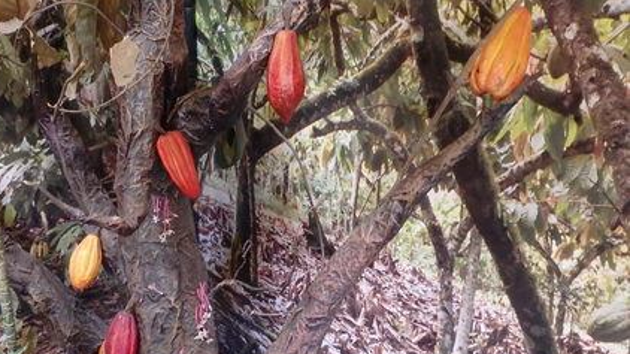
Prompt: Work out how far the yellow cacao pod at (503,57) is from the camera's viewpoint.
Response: 109 cm

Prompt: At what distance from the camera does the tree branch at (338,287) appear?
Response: 120 cm

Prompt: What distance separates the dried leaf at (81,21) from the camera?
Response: 133 cm

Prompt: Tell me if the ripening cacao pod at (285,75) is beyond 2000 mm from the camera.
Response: No

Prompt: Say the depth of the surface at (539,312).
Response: 129 cm

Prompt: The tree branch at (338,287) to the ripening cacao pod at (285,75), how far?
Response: 41 cm

